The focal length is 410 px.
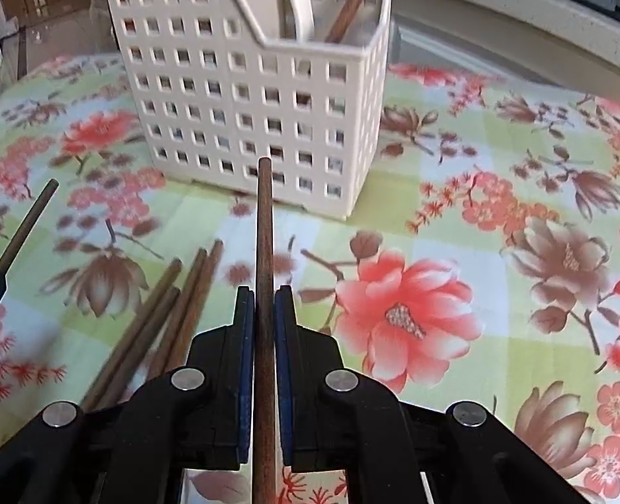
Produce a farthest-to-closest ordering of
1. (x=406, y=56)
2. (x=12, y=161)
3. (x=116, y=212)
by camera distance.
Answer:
(x=406, y=56) → (x=12, y=161) → (x=116, y=212)

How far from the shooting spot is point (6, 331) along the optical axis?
18.2cm

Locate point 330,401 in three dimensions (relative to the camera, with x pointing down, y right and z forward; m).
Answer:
(0.028, 0.004, 0.074)

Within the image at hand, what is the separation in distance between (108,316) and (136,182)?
114 millimetres

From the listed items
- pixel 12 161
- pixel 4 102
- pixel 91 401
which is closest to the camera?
pixel 91 401

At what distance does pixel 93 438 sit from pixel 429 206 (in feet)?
0.763

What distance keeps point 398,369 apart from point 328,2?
0.682ft

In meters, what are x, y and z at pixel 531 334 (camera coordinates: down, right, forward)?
(0.046, 0.117, 0.191)

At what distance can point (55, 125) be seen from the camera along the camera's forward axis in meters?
0.330

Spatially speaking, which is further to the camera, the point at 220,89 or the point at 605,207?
the point at 605,207

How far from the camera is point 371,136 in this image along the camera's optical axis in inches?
9.53

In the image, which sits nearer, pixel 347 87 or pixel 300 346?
pixel 300 346

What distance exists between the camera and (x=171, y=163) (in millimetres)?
257

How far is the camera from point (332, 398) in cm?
7.4

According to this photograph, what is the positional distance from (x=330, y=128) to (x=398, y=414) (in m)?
0.157

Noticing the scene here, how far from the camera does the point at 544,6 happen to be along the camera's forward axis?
36.2 cm

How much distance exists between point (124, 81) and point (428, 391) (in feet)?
1.358

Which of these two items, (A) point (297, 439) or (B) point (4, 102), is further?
(B) point (4, 102)

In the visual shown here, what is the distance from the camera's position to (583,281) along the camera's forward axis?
8.34 inches

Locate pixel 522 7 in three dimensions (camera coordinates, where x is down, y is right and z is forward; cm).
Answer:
(-28.4, 27.2, 38.6)

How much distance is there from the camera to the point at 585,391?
166 mm

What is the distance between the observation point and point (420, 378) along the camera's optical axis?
0.587ft
